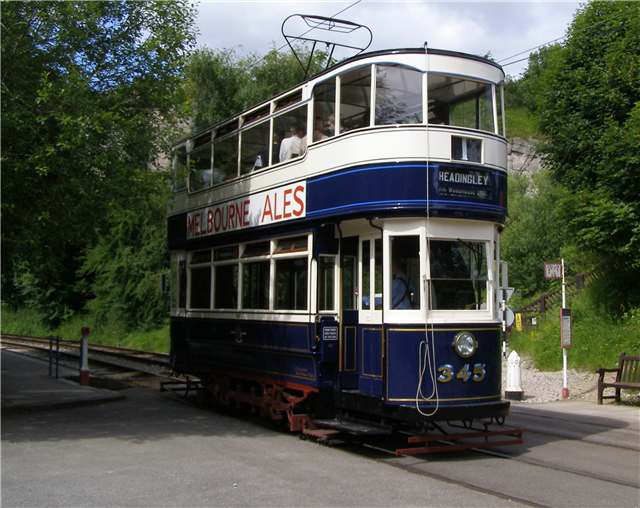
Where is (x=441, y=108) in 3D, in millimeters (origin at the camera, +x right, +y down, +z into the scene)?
(1556, -1863, 8945)

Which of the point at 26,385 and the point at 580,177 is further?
the point at 580,177

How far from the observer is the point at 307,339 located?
9578mm

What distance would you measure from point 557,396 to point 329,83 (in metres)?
9.24

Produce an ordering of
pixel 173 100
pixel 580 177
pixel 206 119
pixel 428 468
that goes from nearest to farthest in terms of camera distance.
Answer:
pixel 428 468
pixel 173 100
pixel 580 177
pixel 206 119

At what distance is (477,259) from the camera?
347 inches

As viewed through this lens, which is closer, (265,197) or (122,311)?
(265,197)

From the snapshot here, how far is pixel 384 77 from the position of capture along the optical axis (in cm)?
889

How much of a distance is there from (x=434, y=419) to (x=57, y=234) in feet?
23.5

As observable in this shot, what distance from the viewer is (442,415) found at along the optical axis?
323 inches

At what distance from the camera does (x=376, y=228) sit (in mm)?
8969

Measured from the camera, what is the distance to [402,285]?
8.61m

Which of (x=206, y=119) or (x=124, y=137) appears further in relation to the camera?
(x=206, y=119)

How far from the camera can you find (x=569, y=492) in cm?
700

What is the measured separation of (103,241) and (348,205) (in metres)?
26.9

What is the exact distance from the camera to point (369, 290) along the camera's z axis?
30.0 ft

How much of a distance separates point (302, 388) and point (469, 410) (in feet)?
7.97

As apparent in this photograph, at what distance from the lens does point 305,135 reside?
33.1 feet

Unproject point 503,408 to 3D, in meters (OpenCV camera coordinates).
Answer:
(2.26, 1.91, 8.62)

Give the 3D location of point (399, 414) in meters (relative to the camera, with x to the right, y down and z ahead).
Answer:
(0.94, 1.90, 8.26)

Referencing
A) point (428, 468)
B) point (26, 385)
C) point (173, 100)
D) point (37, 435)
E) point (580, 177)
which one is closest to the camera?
point (428, 468)

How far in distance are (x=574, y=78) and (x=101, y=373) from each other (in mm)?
16535

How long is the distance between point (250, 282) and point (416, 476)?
475 cm
